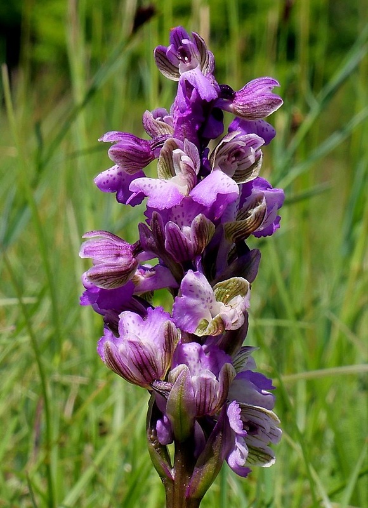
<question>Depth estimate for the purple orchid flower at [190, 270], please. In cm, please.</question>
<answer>13.3 cm</answer>
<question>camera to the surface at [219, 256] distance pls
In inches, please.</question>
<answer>5.6 in</answer>
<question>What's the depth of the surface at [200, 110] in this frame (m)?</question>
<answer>0.142 m</answer>
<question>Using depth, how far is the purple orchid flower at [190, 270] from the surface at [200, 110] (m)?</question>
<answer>0.026 m</answer>
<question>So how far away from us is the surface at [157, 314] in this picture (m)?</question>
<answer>0.136 m</answer>
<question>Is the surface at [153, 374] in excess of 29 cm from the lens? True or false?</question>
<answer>false</answer>
